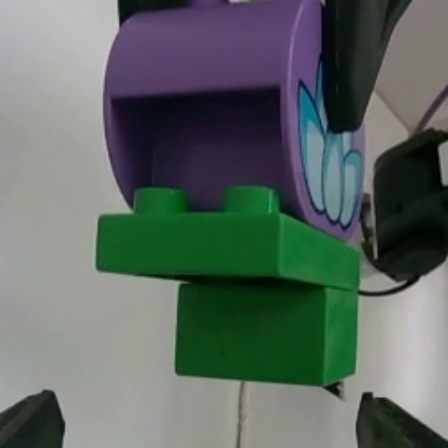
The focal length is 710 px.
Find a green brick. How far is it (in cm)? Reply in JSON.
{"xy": [280, 333], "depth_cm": 12.7}
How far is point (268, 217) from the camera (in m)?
0.105
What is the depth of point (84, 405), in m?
0.399
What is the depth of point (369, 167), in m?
0.752
